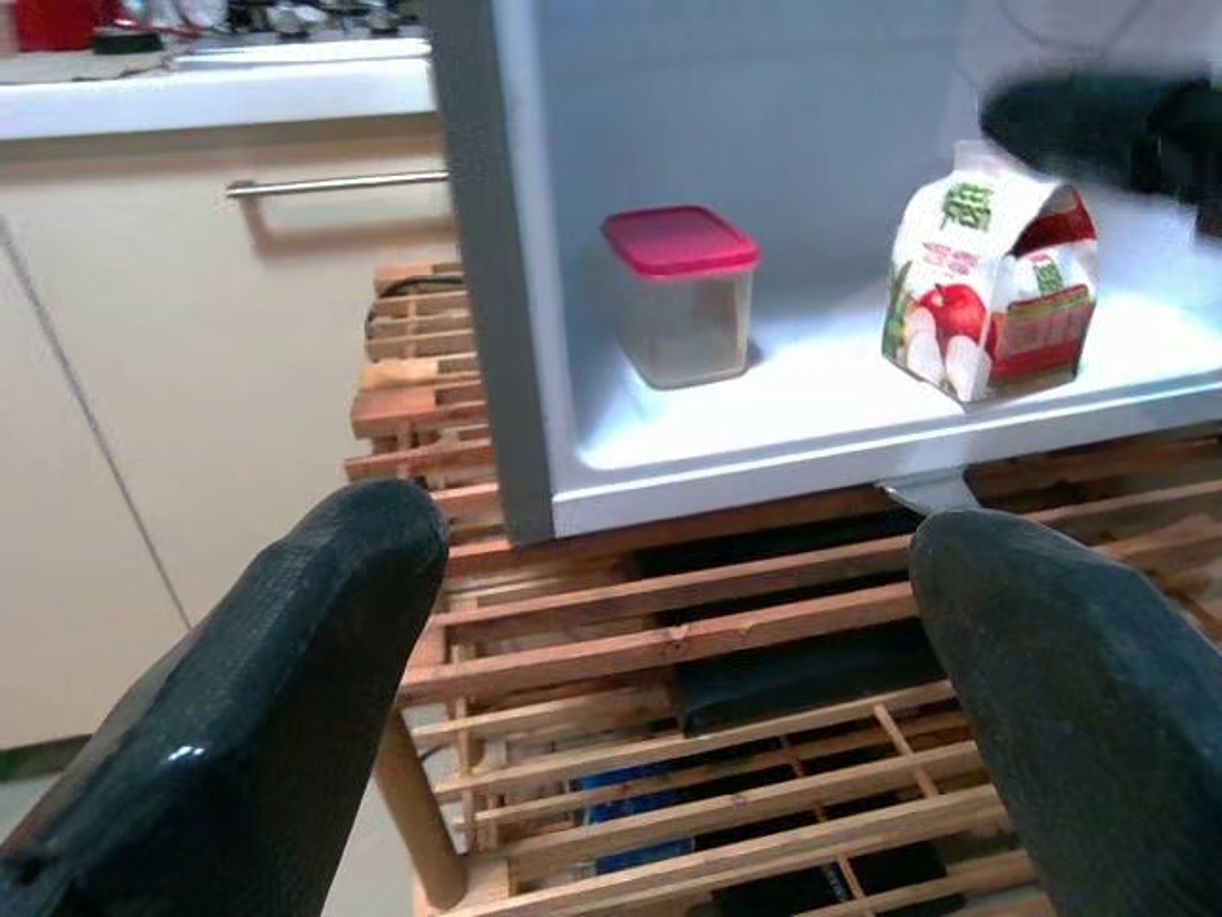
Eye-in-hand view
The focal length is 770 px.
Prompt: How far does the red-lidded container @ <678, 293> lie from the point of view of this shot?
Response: 35.8 centimeters, roughly.

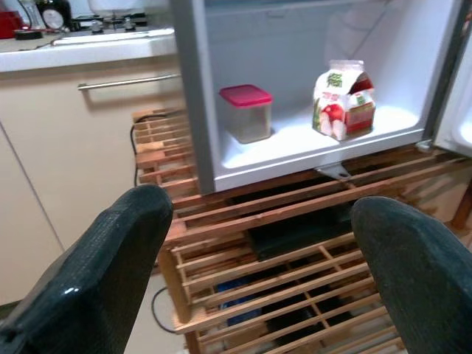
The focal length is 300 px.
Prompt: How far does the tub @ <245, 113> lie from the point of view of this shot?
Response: 43.2 centimeters, roughly.

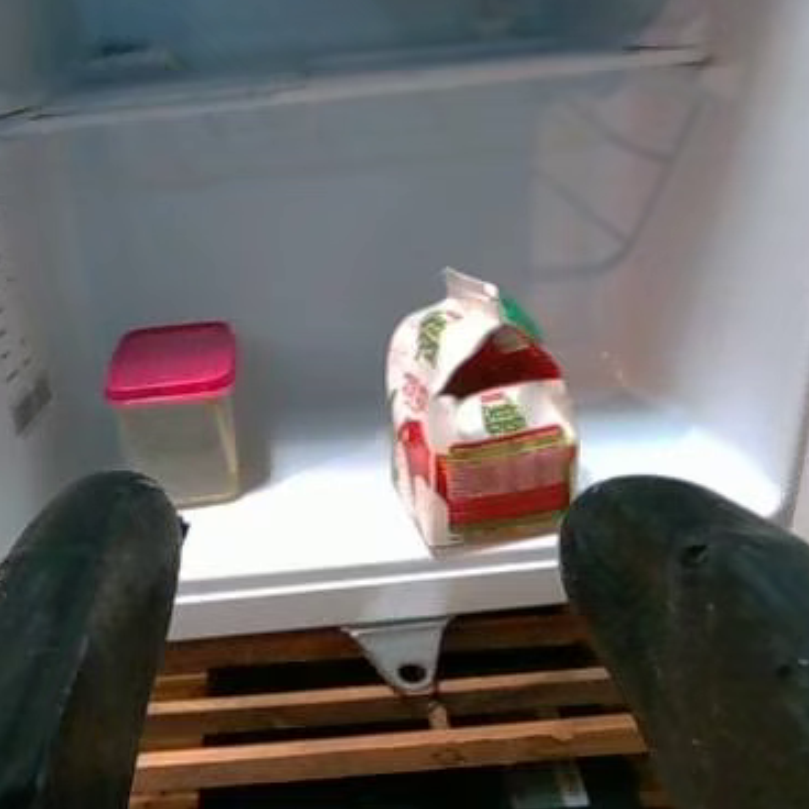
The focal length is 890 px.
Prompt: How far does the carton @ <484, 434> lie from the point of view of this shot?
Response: 35.4 centimeters, roughly.

